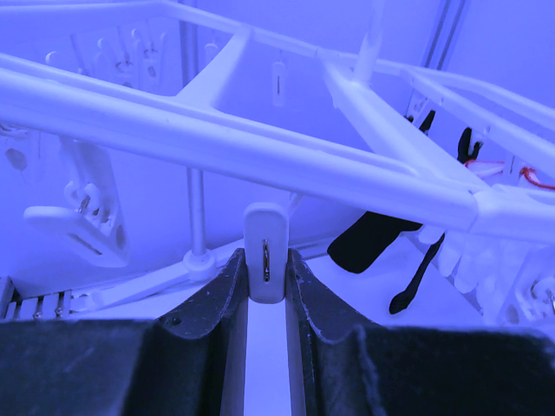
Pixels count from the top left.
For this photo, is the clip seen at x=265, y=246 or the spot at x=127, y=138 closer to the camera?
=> spot at x=127, y=138
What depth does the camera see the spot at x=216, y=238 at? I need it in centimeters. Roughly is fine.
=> 64
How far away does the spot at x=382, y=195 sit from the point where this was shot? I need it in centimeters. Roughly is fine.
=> 10
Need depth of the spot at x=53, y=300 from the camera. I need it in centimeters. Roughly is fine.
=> 54
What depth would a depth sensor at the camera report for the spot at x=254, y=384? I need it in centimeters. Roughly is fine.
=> 45
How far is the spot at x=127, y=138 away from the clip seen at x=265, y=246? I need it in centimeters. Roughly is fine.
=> 5
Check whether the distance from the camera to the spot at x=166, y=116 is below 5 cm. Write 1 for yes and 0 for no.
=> 0
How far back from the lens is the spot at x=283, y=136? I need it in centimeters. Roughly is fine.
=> 10
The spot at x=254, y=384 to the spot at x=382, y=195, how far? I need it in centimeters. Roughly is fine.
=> 43
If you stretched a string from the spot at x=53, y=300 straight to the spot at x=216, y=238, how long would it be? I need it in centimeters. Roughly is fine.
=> 28
